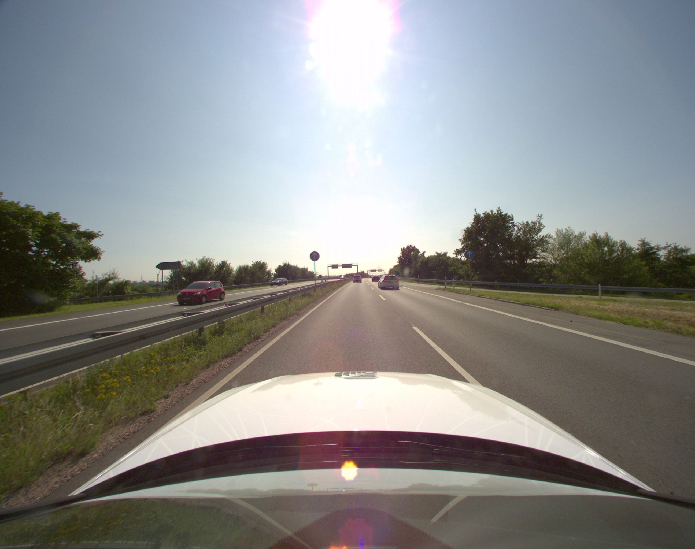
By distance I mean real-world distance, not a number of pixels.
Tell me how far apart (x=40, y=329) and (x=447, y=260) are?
4292cm

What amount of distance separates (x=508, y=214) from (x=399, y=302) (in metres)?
27.6

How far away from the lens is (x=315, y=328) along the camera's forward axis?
7.39 m

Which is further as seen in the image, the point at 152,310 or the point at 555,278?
the point at 555,278

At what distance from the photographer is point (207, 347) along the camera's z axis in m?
5.10

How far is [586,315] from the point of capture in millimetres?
8994

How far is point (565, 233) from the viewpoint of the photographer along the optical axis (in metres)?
37.6

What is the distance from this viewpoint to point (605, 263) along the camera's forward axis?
2390cm

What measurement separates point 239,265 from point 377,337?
52.7 metres

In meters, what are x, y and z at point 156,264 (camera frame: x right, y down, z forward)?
(-18.56, -0.75, 24.59)

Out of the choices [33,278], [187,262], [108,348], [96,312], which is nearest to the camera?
[108,348]

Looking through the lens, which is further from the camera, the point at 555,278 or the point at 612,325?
the point at 555,278

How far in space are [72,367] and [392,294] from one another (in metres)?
17.7

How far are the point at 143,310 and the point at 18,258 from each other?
267 inches

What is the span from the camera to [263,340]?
6.11 metres

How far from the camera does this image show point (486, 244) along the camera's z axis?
31.9 metres

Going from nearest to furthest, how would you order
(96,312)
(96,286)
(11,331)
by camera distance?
1. (11,331)
2. (96,312)
3. (96,286)

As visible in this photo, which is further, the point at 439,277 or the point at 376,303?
the point at 439,277

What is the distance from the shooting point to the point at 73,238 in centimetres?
1563

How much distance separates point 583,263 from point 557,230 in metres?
16.3

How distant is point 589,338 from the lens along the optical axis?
573 cm

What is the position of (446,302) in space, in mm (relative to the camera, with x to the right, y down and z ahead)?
(4827, 1503, 13381)

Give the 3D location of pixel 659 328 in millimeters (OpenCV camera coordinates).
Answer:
(8072, 1431, 6833)
